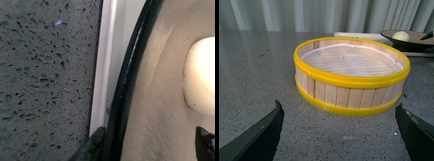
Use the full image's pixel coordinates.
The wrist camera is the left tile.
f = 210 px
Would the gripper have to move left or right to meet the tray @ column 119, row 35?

left

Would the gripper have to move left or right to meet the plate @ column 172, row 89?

right

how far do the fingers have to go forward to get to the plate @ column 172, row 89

4.2 cm

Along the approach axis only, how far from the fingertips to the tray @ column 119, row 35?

4.3 cm

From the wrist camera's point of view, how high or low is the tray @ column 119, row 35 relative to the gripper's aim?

up: 3.4 cm

